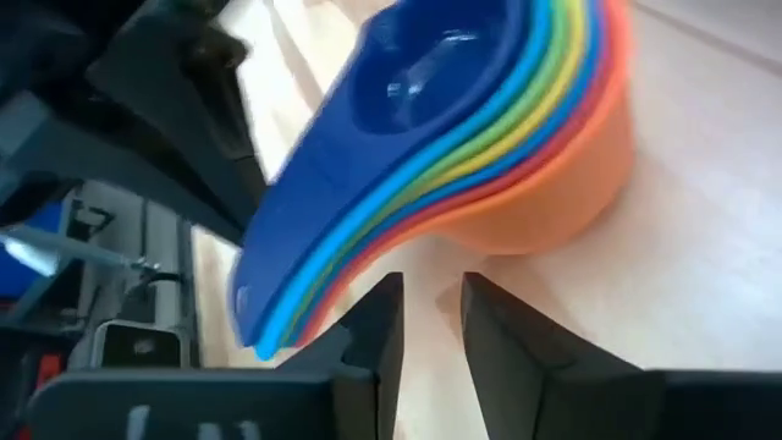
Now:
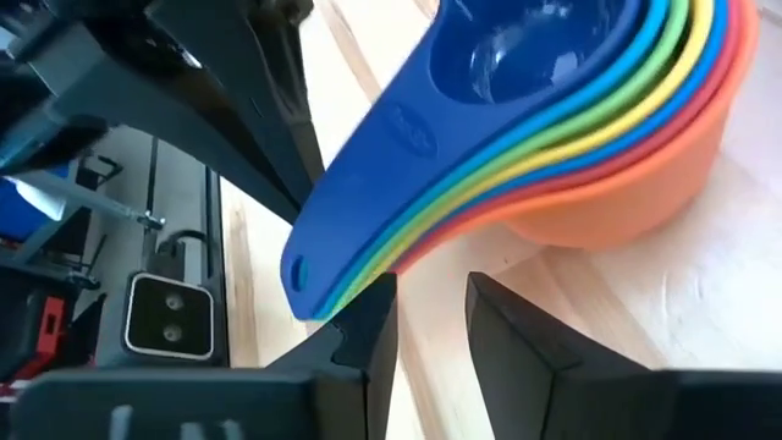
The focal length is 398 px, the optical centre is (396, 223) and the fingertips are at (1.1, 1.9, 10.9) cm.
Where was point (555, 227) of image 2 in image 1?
[492, 235]
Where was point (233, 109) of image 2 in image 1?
[177, 150]
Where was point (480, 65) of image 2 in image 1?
[400, 96]
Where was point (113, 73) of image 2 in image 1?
[58, 131]
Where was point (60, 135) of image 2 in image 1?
[19, 190]
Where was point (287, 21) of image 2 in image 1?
[224, 67]
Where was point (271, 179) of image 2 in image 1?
[217, 209]
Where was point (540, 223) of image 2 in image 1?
[469, 233]
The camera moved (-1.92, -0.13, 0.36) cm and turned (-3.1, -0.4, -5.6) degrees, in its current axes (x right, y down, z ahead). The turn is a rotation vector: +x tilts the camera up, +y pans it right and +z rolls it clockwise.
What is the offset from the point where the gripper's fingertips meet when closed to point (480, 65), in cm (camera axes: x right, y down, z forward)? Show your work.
Same point in image 1: (400, 96)
Lens distortion: small
Without the rotation = (400, 96) rotated by (3.1, 0.4, 5.6) degrees = (417, 73)
Disparity in x = 417 − 480 = -63 px
Pixels from centre = 417 − 396 = 21 px
Depth = (focal length × move right − pixels from centre × move ahead) / disparity = (398 × (-1.92) − 21 × 0.36) / (-63) = (-764.16 − 7.56) / (-63) = -771.72 / (-63) = 12.2 cm
Right of the camera = (x − centre x) × depth / focal length = (480 − 396) × 12.2 / 398 = 2.6 cm
Down from the camera = (y − centre y) × depth / focal length = (65 − 223) × 12.2 / 398 = -4.8 cm
Offset = (right, down, depth) − fingertips = (2.6, -4.8, 12.2) − (1.1, 1.9, 10.9) = (1.5, -6.7, 1.3) cm
Between the fingers? no
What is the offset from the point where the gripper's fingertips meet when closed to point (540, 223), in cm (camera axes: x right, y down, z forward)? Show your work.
Same point in image 1: (469, 233)
Lens distortion: small
Without the rotation = (469, 233) rotated by (3.1, 0.4, 5.6) degrees = (472, 219)
Disparity in x = 472 − 540 = -68 px
Pixels from centre = 472 − 396 = 76 px
Depth = (focal length × move right − pixels from centre × move ahead) / disparity = (398 × (-1.92) − 76 × 0.36) / (-68) = (-764.16 − 27.36) / (-68) = -791.52 / (-68) = 11.6 cm
Right of the camera = (x − centre x) × depth / focal length = (540 − 396) × 11.6 / 398 = 4.2 cm
Down from the camera = (y − centre y) × depth / focal length = (223 − 223) × 11.6 / 398 = 0.0 cm
Offset = (right, down, depth) − fingertips = (4.2, 0.0, 11.6) − (1.1, 1.9, 10.9) = (3.1, -1.9, 0.7) cm
Between the fingers? maybe
